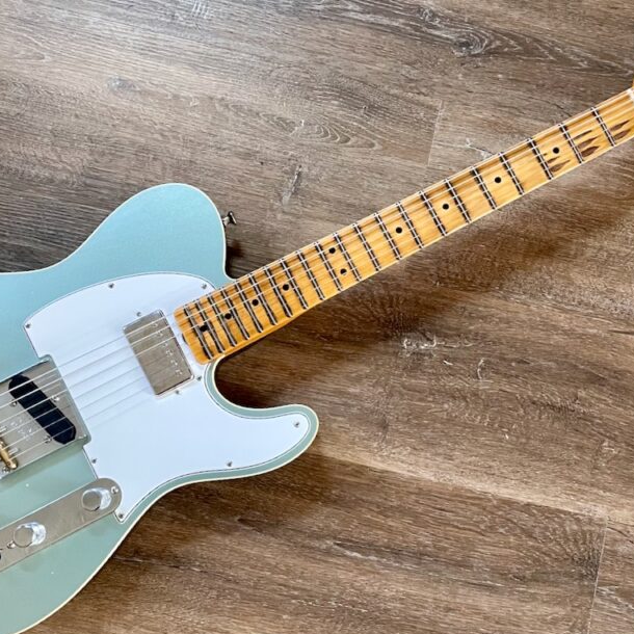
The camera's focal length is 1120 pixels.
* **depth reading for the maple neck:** 987 mm
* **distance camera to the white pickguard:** 990 mm
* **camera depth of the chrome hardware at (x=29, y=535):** 958 mm
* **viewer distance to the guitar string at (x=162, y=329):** 993 mm
